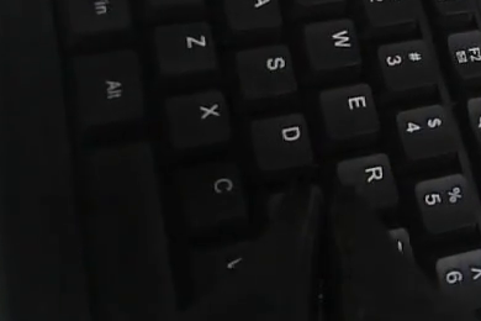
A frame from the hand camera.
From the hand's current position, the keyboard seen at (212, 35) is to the left.
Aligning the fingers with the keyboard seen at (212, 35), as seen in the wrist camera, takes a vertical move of 31 mm up.
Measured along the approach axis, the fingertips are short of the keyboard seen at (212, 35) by 55 mm.
